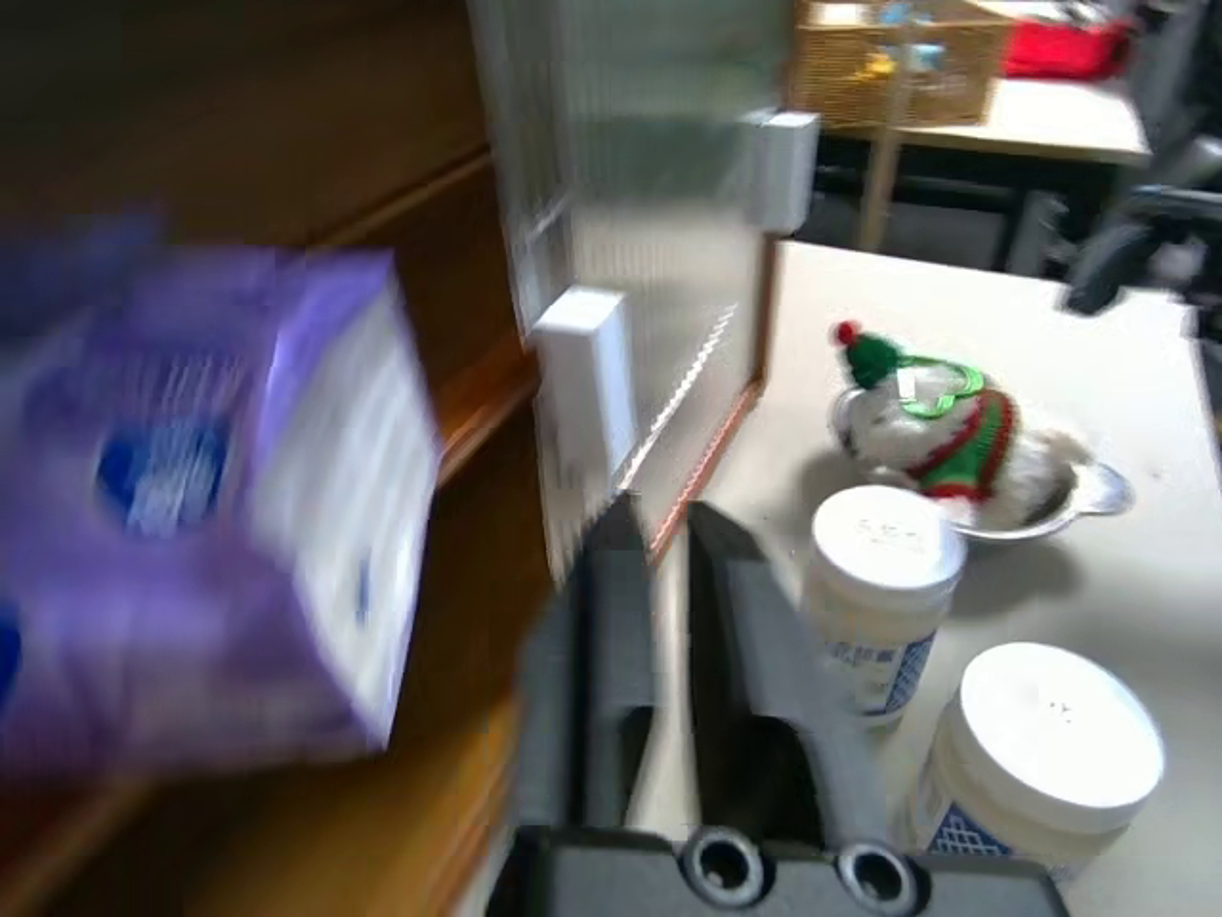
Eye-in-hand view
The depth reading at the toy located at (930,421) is 0.409 meters.
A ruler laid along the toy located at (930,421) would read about 0.131 meters.
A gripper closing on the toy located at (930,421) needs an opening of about 0.073 meters.
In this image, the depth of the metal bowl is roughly 0.437 meters.
